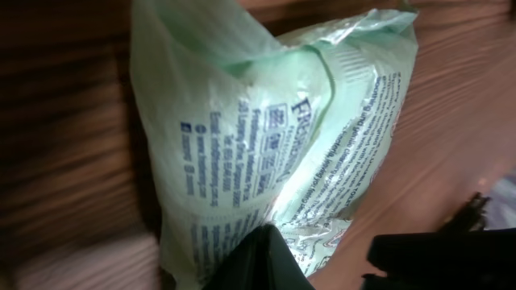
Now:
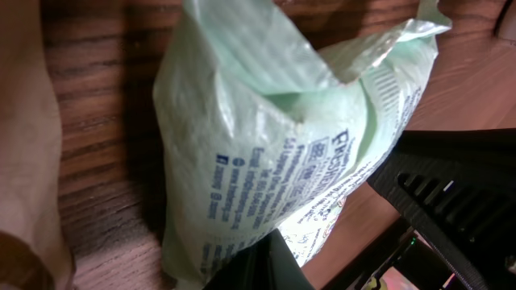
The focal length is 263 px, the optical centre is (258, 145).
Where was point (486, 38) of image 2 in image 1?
[503, 22]
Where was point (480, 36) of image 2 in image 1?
[493, 21]
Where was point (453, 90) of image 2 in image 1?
[471, 84]
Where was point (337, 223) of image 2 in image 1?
[349, 238]
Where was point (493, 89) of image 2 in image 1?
out of view
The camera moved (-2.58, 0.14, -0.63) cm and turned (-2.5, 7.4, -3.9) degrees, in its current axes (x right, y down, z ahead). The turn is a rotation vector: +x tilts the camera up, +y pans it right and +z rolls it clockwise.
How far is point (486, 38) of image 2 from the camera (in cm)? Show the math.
In image 1: (503, 22)
Lens distortion: small
Without the rotation = (503, 22) rotated by (2.5, -7.4, 3.9) degrees = (457, 36)
Parallax in x = 457 - 486 = -29 px
Pixels from centre = 457 - 258 = 199 px
Depth = (focal length * move right - pixels from centre * move ahead) / parallax = (263 * (-2.58) - 199 * (-0.63)) / (-29) = (-678.54 - (-125.37)) / (-29) = -553.17 / (-29) = 19.1 cm
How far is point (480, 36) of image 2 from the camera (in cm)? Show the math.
In image 1: (493, 21)
Lens distortion: small
Without the rotation = (493, 21) rotated by (2.5, -7.4, 3.9) degrees = (449, 34)
Parallax in x = 449 - 480 = -31 px
Pixels from centre = 449 - 258 = 191 px
Depth = (focal length * move right - pixels from centre * move ahead) / parallax = (263 * (-2.58) - 191 * (-0.63)) / (-31) = (-678.54 - (-120.33)) / (-31) = -558.21 / (-31) = 18.0 cm
